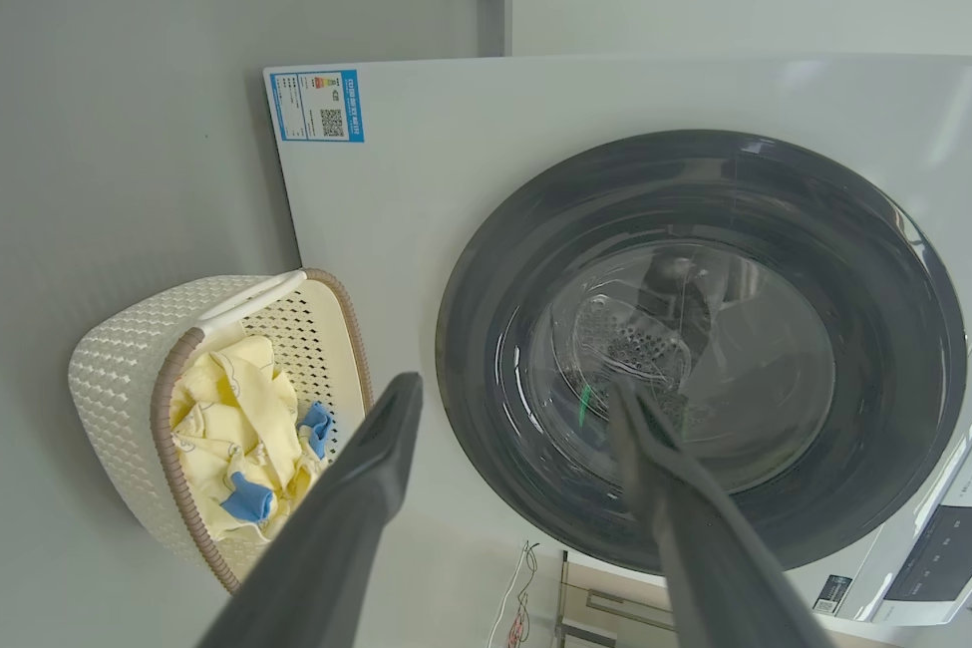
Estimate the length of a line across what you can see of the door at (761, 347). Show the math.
Actual size ≈ 47.4 cm
Edge pixels: (435, 361), (962, 339)
Size in pixels = √((962 − 435)² + (361 − 339)²) = 527 px
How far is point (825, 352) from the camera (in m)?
0.45
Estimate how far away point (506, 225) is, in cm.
44.9
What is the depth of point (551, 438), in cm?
59.3
